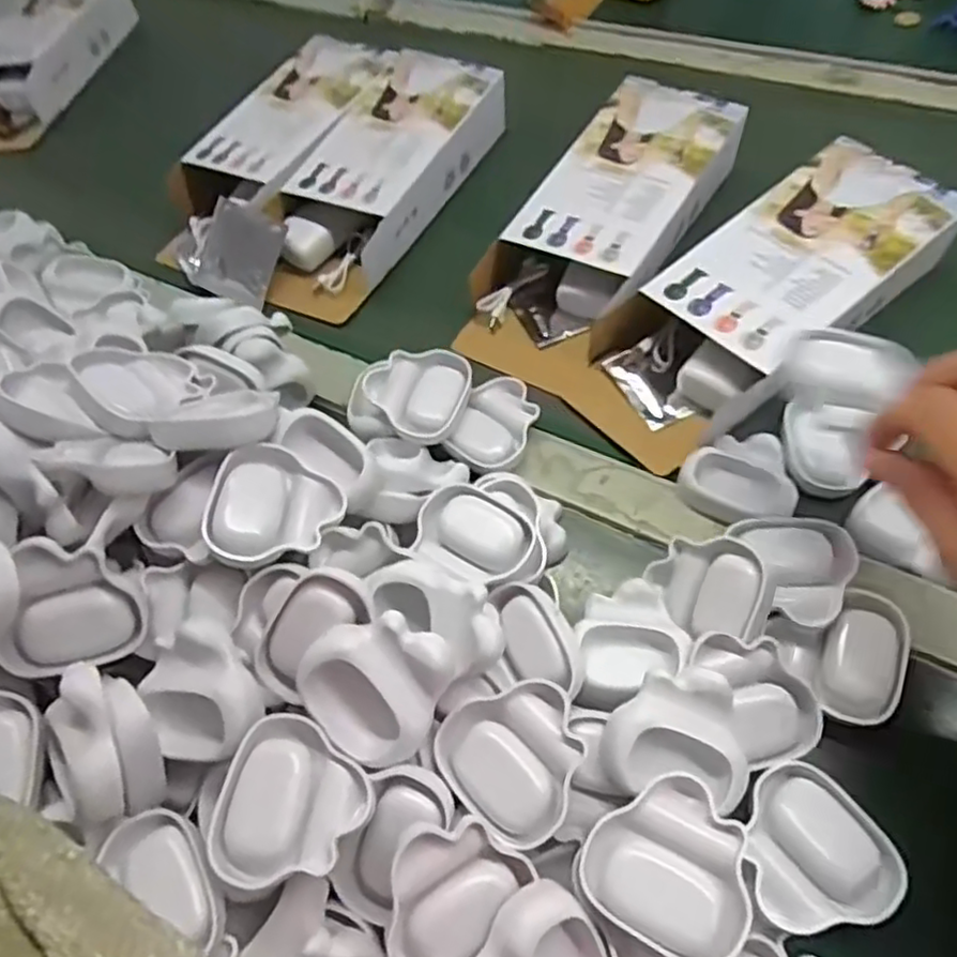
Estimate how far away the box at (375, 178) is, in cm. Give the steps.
Endpoints: (475, 63), (274, 305)
Real size ≈ 25.1 cm
Size in pixels = √((475 − 274)² + (305 − 63)²) = 315 px
Focal length ≈ 700 px
Distance from the camera = focal length × real size ÷ size in pixels = 700 × 25.1 ÷ 315 = 55.8 cm
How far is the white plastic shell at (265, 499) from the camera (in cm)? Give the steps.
Endpoints: (205, 509), (346, 509)
Real size ≈ 6.9 cm
Size in pixels = 346 − 205 = 141 px
Distance from the camera = focal length × real size ÷ size in pixels = 700 × 6.9 ÷ 141 = 34.3 cm
